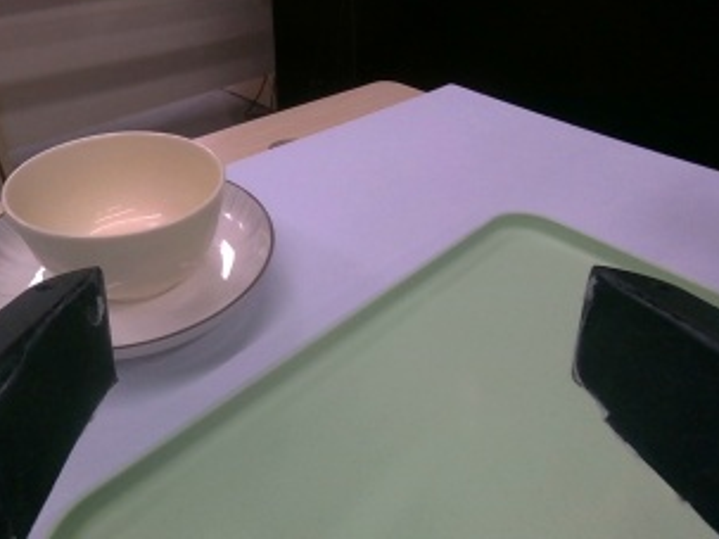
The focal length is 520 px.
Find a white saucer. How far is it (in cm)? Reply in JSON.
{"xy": [157, 321], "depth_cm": 29.4}
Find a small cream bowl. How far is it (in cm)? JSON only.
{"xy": [112, 200], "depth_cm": 34.9}
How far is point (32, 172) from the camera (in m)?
0.30
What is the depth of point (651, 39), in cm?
75.9
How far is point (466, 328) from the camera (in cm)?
30.1
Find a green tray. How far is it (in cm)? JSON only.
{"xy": [423, 430], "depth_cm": 24.7}
